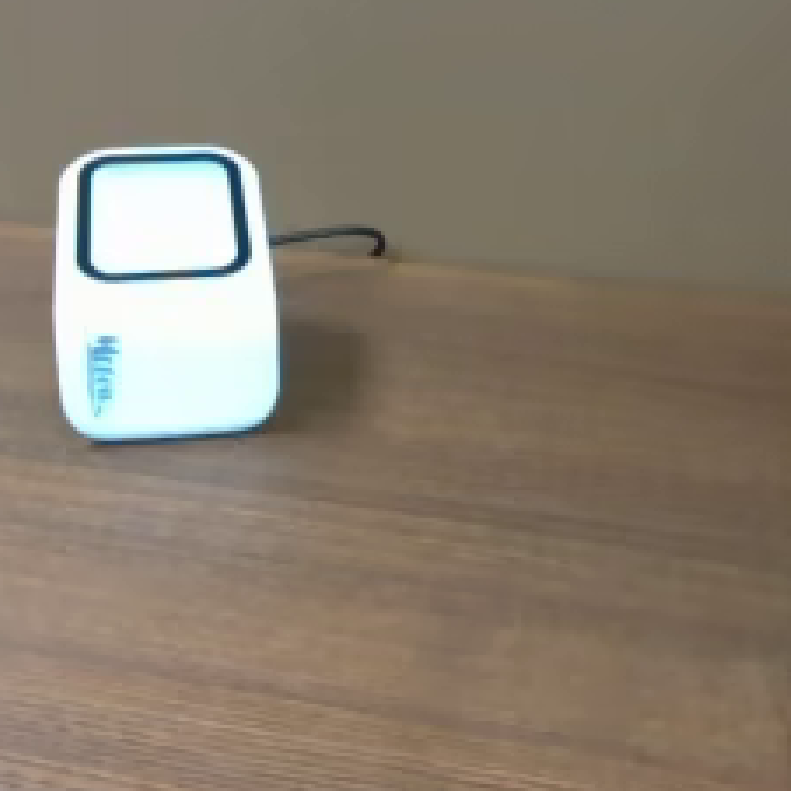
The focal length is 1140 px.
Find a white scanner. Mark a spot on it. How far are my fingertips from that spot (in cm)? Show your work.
Where the fingertips would meet: at (388, 704), depth ≈ 9.5 cm
White scanner: at (166, 288), depth ≈ 45.9 cm
Forward = object depth - fingertip depth = 45.9 - 9.5 = 36.4 cm
Right of the fingertips ≈ -9.1 cm
Down from the fingertips ≈ -3.4 cm
Distance = √(forward² + right² + down²) = √(36.4² + (-9.1)² + (-3.4)²) = 37.7 cm
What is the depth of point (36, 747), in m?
0.33
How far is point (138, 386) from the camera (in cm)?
45.9
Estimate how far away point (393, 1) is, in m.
0.59
